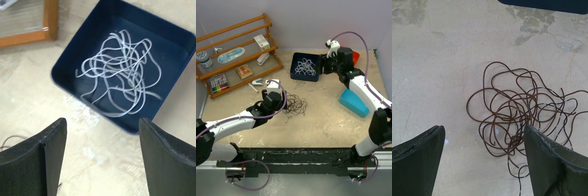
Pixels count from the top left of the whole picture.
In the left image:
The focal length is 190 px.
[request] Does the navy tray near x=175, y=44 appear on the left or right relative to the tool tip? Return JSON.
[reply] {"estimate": "right"}
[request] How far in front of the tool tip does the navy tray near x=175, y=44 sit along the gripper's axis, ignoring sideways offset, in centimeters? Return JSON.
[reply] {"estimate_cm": 21.8}
